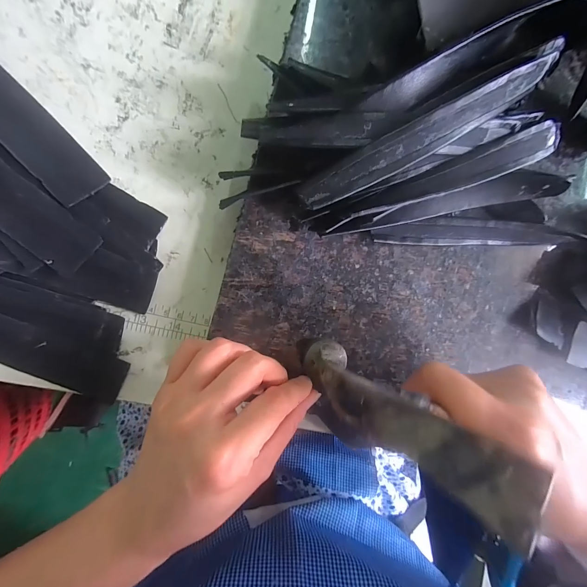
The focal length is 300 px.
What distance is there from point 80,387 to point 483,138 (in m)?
0.333

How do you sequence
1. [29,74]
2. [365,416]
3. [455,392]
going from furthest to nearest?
[29,74] > [455,392] > [365,416]

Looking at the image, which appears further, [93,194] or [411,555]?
[411,555]

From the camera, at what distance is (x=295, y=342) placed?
223mm

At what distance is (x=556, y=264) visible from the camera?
0.254 meters

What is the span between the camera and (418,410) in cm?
12.2

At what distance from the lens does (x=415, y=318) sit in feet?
0.785

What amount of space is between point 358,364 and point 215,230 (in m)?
0.150

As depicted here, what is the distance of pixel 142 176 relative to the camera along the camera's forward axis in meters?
0.222

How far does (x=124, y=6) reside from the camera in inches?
8.40

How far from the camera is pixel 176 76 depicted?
0.731 feet

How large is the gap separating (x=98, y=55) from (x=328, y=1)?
16.6 cm

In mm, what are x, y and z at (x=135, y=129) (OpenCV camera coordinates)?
(-115, -119, 219)

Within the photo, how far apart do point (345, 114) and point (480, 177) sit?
100 mm

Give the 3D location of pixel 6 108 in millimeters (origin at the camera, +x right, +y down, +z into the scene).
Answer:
(-188, -121, 198)

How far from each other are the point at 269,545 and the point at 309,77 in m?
0.346

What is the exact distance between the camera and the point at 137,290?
8.55 inches

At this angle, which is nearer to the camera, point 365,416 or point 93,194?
point 365,416

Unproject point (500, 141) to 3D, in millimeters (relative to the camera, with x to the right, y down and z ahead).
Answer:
(142, -104, 208)

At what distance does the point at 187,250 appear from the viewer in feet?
0.754

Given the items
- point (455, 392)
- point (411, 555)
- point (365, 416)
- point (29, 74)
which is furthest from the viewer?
point (411, 555)

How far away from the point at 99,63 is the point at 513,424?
1.101ft
